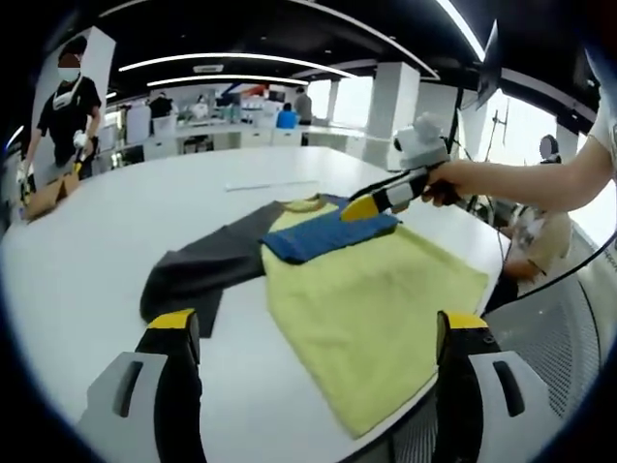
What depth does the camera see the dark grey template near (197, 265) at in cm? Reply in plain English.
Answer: Relative to the camera, the dark grey template near (197, 265) sits at a depth of 24.7cm.
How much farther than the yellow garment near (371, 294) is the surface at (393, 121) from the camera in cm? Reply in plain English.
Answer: The offset in depth of the surface at (393, 121) relative to the yellow garment near (371, 294) is 334.4cm.
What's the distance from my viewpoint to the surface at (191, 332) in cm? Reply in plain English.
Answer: The estimated depth of the surface at (191, 332) from the camera is 8.1cm.
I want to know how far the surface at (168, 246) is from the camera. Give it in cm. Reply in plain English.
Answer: The camera sees the surface at (168, 246) at a depth of 29.5cm.
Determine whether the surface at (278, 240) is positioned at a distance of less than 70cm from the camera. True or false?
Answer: true
